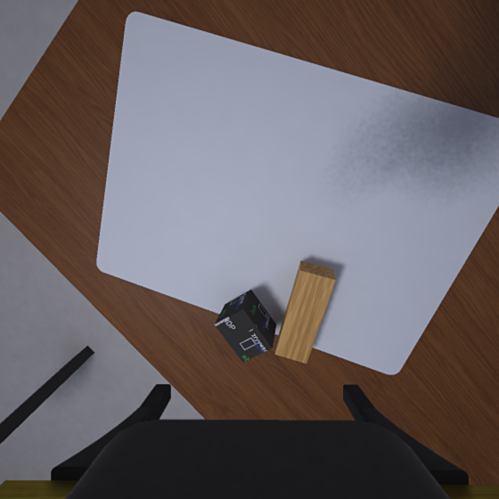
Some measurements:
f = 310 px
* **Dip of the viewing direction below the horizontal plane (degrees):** 69
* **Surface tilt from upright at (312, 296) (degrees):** 90
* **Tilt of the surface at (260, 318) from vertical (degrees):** 0
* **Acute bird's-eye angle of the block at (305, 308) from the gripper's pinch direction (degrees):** 77
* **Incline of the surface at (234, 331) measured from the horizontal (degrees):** 0
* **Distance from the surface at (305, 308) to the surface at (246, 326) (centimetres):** 7
